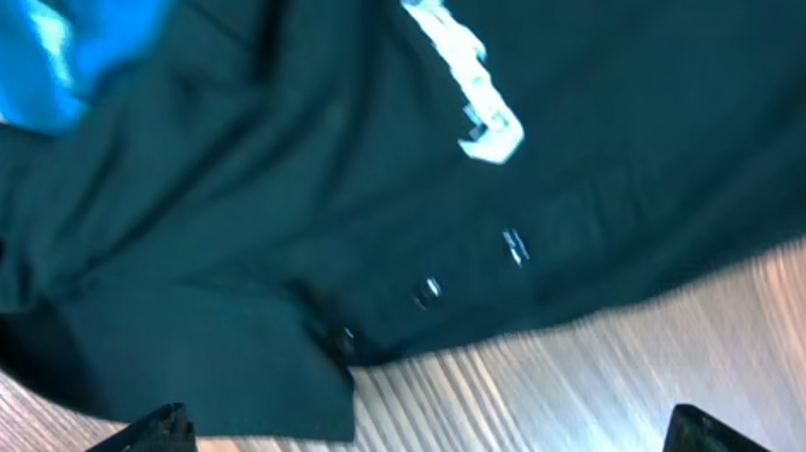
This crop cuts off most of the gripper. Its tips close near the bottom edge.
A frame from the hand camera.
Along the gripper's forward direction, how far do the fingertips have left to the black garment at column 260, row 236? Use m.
Approximately 0.096 meters.
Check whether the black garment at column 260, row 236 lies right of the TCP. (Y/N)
N
